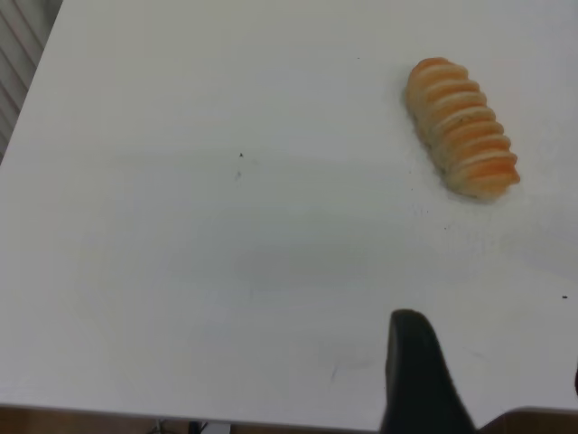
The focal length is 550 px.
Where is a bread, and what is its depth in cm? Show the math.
Position in the image: (458, 128)
Edge pixels: (421, 62), (497, 197)
Apparent span = √((497 − 421)² + (197 − 62)²) = 155 px
Actual span ≈ 14.6 cm
Depth = focal length × actual span ÷ apparent span = 550 × 14.6 ÷ 155 = 51.8 cm
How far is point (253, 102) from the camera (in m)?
0.535
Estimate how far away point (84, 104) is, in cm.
53.0
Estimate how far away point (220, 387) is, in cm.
41.2
